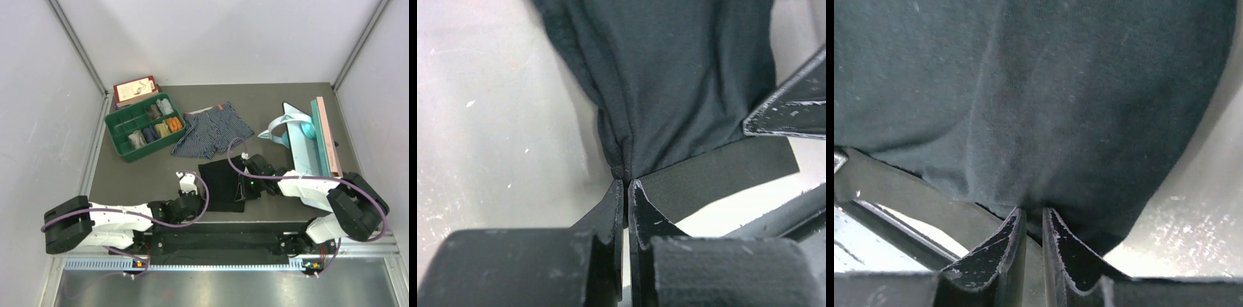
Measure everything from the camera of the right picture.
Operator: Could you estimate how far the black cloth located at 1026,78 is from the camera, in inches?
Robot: 4.3 inches
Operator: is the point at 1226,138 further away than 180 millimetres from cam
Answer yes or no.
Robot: No
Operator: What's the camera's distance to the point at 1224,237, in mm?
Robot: 112 millimetres
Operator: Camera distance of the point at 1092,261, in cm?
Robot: 8.4 centimetres
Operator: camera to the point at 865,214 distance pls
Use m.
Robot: 0.282 metres
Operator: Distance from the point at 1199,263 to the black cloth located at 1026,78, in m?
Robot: 0.098 metres
